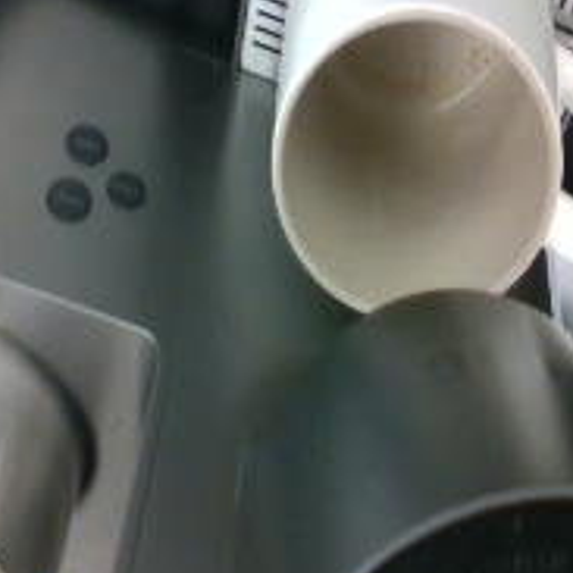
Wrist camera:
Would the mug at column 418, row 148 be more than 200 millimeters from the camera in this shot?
yes

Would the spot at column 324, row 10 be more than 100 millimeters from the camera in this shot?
yes

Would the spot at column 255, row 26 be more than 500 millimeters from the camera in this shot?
no

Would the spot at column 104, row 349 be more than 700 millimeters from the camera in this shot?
no

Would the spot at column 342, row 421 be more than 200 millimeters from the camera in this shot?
no

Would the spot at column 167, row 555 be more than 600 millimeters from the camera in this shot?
no

